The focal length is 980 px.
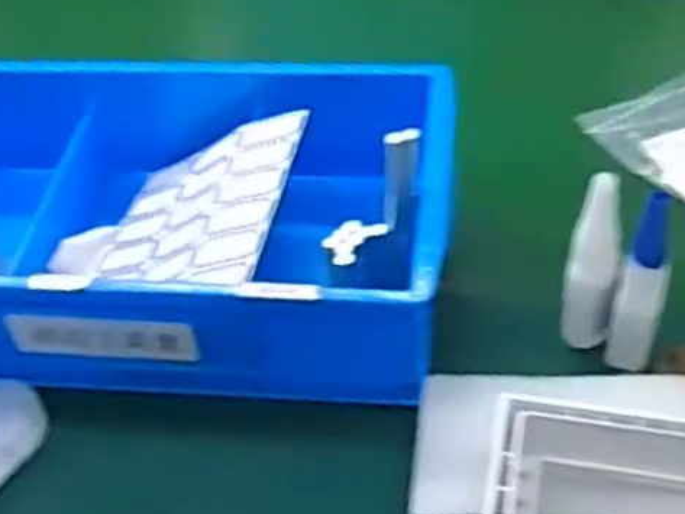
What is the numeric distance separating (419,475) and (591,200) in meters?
0.159

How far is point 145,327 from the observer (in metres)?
0.504

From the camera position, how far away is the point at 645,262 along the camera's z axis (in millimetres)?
484

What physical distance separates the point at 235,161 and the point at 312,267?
4.00 inches

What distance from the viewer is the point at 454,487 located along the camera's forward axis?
45.0 centimetres

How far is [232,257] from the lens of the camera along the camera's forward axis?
516 millimetres

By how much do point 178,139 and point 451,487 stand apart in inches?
13.92

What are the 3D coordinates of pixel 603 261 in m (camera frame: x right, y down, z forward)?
(0.134, 0.003, 0.502)

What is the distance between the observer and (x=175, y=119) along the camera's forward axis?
0.692 meters

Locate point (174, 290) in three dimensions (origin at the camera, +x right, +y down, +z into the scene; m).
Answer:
(-0.083, 0.017, 0.482)

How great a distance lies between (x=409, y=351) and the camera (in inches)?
19.22

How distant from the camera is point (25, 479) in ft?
1.671

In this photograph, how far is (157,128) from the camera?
0.688 m

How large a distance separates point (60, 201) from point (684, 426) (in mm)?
375

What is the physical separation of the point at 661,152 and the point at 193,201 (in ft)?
1.008

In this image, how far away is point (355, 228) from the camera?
0.527 metres

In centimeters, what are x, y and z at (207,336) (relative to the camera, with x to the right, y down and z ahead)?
(-7.0, 4.2, 50.5)

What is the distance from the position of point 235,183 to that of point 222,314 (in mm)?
101
